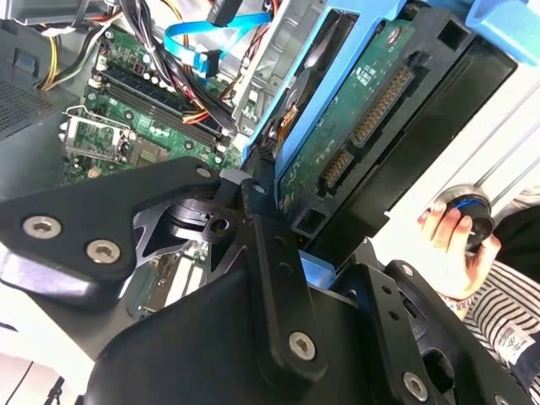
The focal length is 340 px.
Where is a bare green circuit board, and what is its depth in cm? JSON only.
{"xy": [377, 59], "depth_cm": 10.3}
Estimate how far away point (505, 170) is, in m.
0.43
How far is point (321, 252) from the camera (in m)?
0.12
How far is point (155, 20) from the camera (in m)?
0.34
